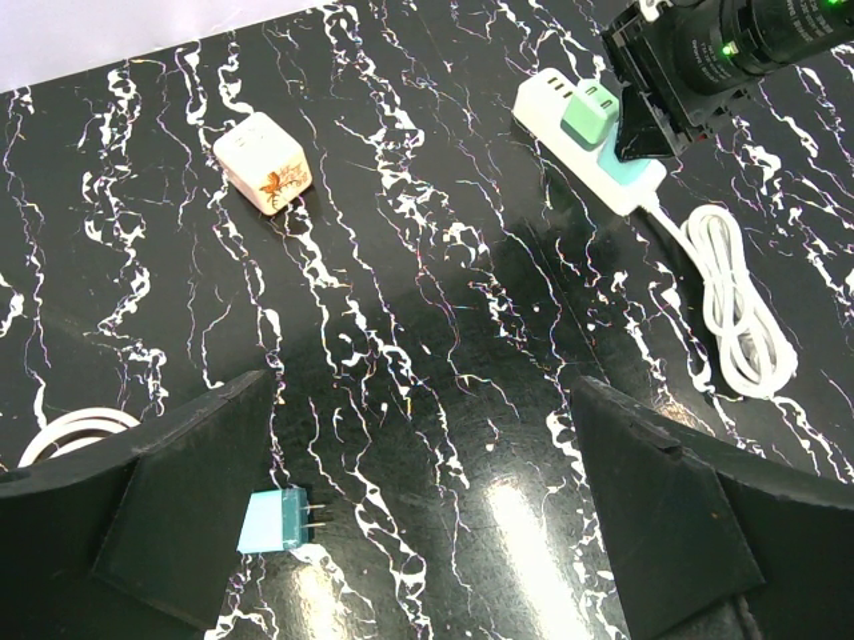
Since the plug seen at (x=276, y=526) won't move, the white power strip seen at (x=543, y=94) must go to the left in the image to meet it.
Decreasing the gripper's distance from the teal cube-like block seen at (x=591, y=114) requires a lateral move to the right.
Along the image's vertical axis, the teal cube-like block seen at (x=591, y=114) is displaced from the plug seen at (x=276, y=526) in this direction: up.
The plug seen at (x=276, y=526) is the target; the vertical direction the white power strip seen at (x=543, y=94) needs to travel in the image is down.
